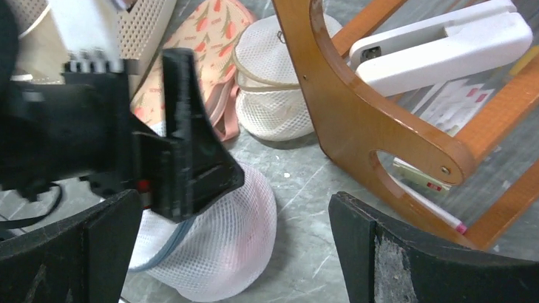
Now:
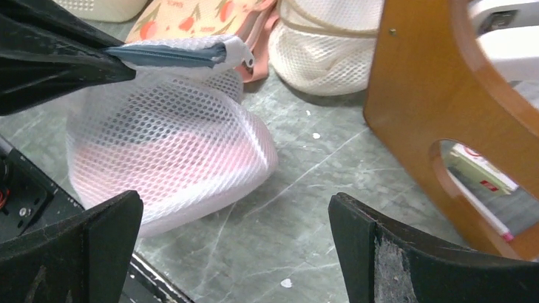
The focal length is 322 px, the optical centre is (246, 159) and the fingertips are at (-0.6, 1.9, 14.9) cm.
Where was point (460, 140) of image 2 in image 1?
[380, 148]
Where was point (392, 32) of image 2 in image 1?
[305, 77]
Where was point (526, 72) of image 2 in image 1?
[395, 86]
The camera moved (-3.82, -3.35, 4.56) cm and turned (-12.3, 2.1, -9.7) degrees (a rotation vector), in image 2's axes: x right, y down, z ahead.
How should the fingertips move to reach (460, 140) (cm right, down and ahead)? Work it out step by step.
In image 1: (380, 148)
Lens distortion: small
Without the rotation = (380, 148) rotated by (12.3, -2.1, 9.7) degrees = (375, 101)
Shift in x = 375 − 460 = -85 px
Pixels from centre = 375 − 246 = 129 px
Depth = (focal length × move right − pixels from centre × move ahead) ÷ shift = (322 × (-3.82) − 129 × 4.56) ÷ (-85) = (-1230.04 − 588.24) ÷ (-85) = -1818.28 ÷ (-85) = 21.4 cm
Right of the camera ≈ 14.4 cm
Down from the camera ≈ -1.3 cm
From the fingertips = (right, down, depth) − fingertips = (14.4, -1.3, 21.4) − (-0.6, 1.9, 14.9) = (15.0, -3.2, 6.5) cm
Would the fingertips close on that exact spot? no
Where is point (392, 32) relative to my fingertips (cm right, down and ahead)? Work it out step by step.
In image 1: (305, 77)
Lens distortion: small
Without the rotation = (305, 77) rotated by (12.3, -2.1, 9.7) degrees = (317, 11)
Shift in x = 317 − 392 = -75 px
Pixels from centre = 317 − 246 = 71 px
Depth = (focal length × move right − pixels from centre × move ahead) ÷ shift = (322 × (-3.82) − 71 × 4.56) ÷ (-75) = (-1230.04 − 323.76) ÷ (-75) = -1553.8 ÷ (-75) = 20.7 cm
Right of the camera ≈ 9.5 cm
Down from the camera ≈ -8.3 cm
From the fingertips = (right, down, depth) − fingertips = (9.5, -8.3, 20.7) − (-0.6, 1.9, 14.9) = (10.1, -10.2, 5.8) cm
Would the fingertips close on that exact spot? no
